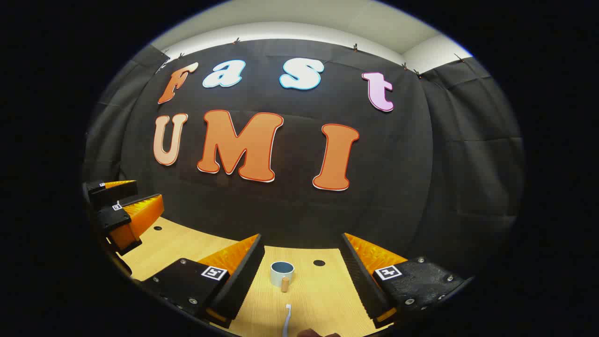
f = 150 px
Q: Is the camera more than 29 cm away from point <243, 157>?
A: Yes.
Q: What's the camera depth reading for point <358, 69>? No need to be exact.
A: 59 cm, roughly.
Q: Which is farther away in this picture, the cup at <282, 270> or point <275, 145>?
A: Point <275, 145>, by depth.
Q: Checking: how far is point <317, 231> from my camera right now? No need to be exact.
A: I'd estimate 65 cm.
